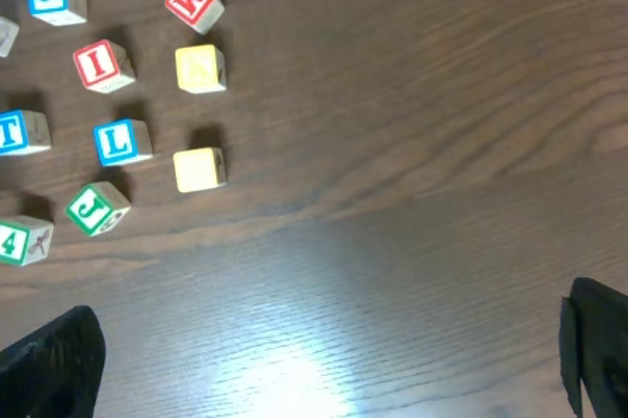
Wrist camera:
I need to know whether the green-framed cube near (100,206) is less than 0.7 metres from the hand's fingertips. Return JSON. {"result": true}
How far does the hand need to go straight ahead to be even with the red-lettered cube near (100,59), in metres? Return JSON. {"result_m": 0.28}
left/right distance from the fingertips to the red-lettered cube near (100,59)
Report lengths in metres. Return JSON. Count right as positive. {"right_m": -0.17}
